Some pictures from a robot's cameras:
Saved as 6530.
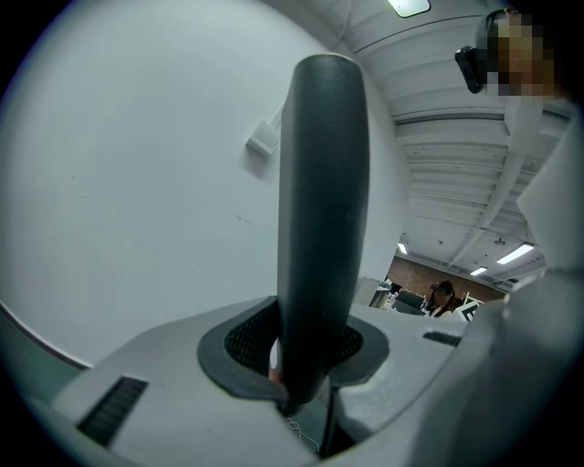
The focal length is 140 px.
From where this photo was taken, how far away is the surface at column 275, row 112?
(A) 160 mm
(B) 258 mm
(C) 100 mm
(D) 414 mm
D
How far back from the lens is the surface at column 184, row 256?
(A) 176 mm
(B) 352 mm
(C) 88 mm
B
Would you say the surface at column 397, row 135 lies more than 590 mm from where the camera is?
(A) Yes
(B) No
A
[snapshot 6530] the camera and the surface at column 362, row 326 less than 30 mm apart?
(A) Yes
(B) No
B
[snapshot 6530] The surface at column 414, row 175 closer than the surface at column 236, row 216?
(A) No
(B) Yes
A
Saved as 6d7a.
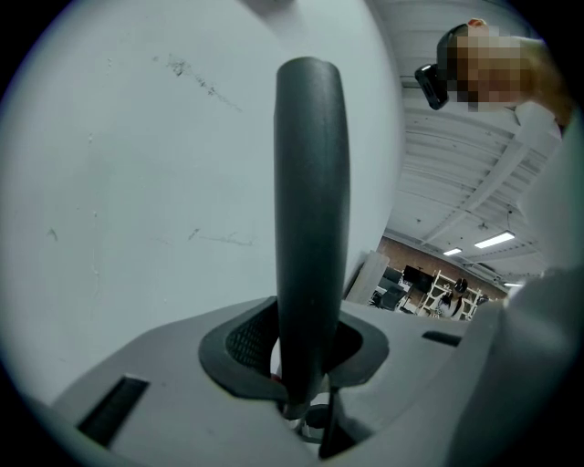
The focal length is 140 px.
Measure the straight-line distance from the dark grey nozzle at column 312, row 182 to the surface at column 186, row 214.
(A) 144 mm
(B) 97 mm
A
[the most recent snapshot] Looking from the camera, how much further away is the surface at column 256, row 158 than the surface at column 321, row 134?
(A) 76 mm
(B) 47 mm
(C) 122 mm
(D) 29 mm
C
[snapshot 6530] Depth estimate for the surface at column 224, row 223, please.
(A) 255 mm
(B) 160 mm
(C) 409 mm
C
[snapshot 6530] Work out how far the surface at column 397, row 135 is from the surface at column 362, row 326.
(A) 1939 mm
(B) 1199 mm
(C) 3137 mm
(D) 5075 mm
A
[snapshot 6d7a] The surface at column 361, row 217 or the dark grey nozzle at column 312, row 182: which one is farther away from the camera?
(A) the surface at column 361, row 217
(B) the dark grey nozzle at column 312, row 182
A
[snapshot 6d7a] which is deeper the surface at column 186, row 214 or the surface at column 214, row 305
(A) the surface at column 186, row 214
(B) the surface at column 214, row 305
B
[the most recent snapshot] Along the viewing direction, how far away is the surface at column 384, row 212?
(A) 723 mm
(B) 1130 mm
B
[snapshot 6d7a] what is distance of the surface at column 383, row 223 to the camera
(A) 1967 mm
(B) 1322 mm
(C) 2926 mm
B
